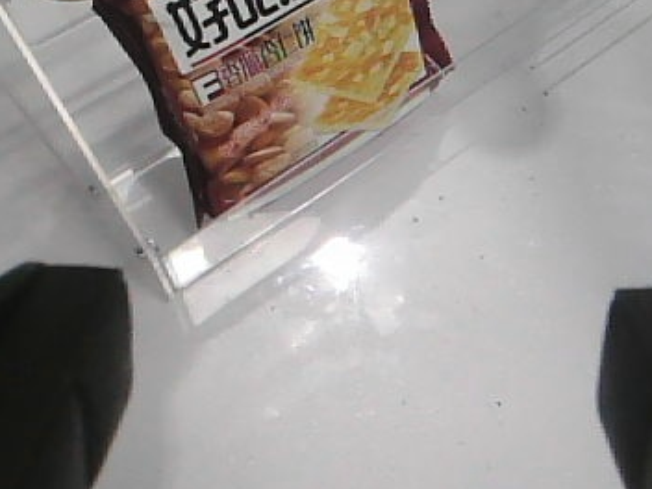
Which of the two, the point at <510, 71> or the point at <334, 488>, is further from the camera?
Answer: The point at <510, 71>
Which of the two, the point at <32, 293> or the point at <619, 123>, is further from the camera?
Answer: The point at <619, 123>
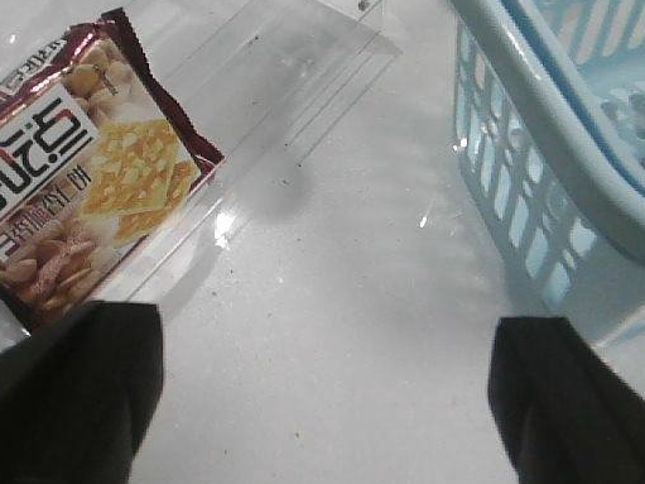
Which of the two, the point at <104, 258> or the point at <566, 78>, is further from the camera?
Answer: The point at <104, 258>
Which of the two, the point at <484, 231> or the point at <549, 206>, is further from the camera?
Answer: The point at <484, 231>
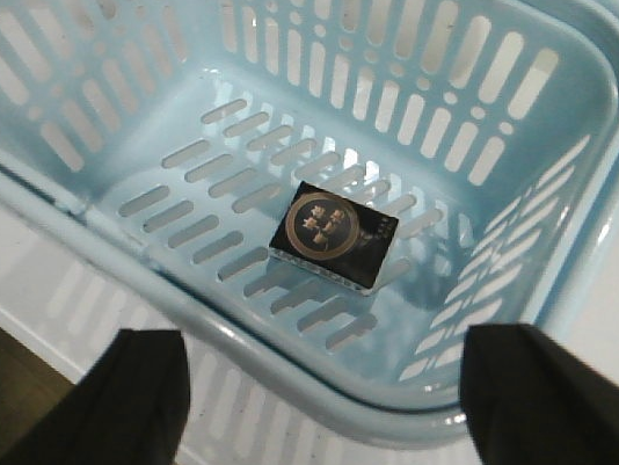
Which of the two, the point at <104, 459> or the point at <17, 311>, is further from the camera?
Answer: The point at <17, 311>
